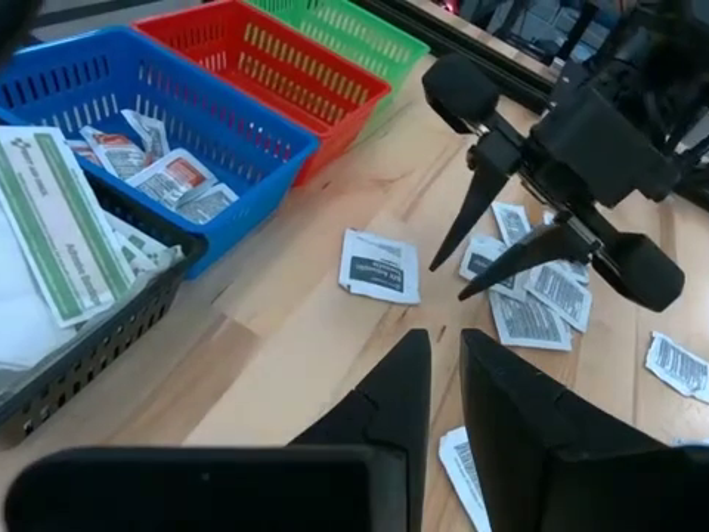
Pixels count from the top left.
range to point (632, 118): 0.239 metres
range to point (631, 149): 0.202 metres
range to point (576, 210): 0.261 metres
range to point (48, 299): 0.200 metres
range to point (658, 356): 0.338 metres
